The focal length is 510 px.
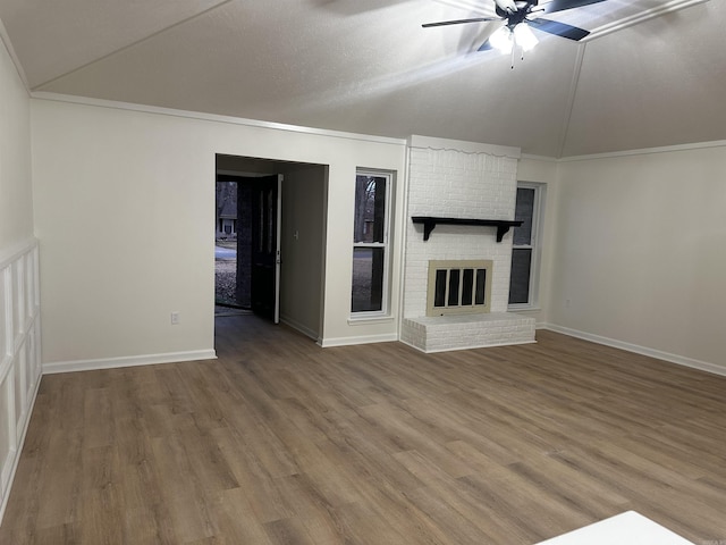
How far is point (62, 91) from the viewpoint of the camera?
13.1ft

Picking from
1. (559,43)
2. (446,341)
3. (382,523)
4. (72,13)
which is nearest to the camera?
(382,523)

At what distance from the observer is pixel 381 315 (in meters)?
5.82

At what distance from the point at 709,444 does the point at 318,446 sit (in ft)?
8.42

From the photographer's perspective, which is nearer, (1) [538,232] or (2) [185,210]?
(2) [185,210]

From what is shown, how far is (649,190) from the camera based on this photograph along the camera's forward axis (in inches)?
220

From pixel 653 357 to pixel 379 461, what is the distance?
404 cm

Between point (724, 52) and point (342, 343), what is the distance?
13.8ft

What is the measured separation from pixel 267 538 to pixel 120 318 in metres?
2.90

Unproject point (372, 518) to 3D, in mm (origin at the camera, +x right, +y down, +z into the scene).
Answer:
(45, 1154, 2373)

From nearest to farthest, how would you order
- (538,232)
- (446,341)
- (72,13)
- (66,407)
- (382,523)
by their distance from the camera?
(382,523) → (72,13) → (66,407) → (446,341) → (538,232)

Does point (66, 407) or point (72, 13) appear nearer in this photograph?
point (72, 13)

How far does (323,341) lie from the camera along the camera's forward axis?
5.43 meters

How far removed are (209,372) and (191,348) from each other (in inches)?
18.8

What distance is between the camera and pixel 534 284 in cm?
686

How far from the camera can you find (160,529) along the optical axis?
7.30 ft

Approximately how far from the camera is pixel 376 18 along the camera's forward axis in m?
3.59

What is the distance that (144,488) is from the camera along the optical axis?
2.54 m

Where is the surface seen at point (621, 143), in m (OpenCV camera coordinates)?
(2.90, -1.44, 5.67)

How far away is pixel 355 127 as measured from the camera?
204 inches

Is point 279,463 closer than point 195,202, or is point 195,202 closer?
point 279,463

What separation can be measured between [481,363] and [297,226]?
2.75 meters

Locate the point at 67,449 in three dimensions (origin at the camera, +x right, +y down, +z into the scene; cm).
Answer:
(-171, 102, 292)
